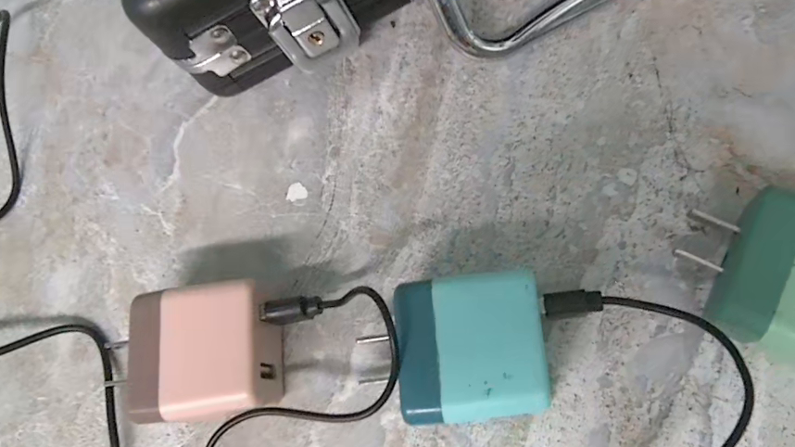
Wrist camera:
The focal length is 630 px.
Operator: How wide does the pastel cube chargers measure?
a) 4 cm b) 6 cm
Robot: a
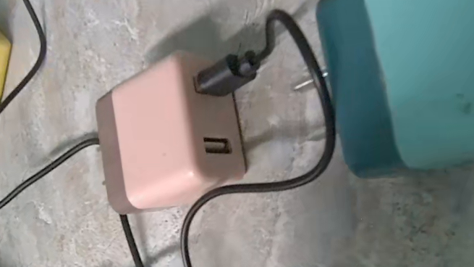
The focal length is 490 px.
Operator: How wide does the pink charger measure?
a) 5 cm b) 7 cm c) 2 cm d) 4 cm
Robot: a
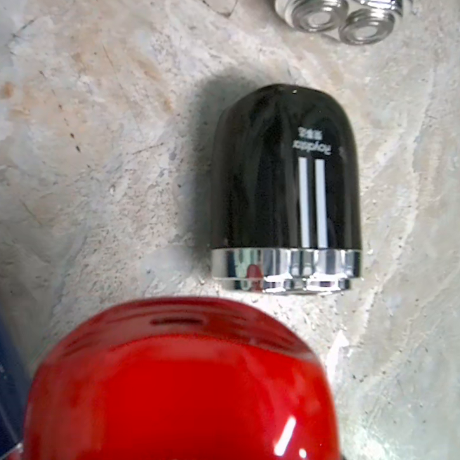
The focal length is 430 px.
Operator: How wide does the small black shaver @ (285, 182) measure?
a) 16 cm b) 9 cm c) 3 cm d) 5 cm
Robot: d
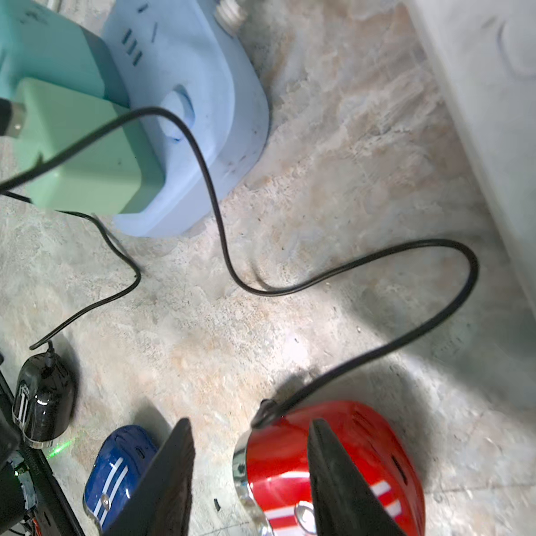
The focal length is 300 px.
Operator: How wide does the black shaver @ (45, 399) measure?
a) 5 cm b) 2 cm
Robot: a
